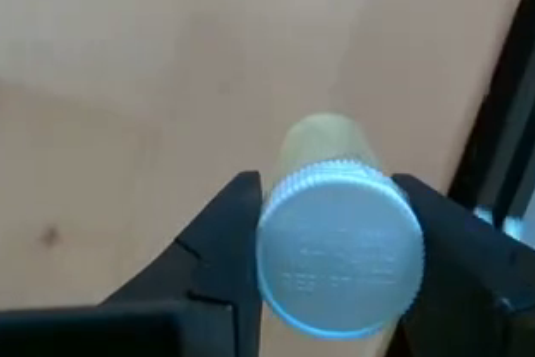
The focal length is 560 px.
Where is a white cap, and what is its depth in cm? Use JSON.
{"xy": [338, 229], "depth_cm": 8.1}
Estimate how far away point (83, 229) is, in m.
0.16
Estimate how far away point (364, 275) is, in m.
0.08
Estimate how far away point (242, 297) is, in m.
0.07
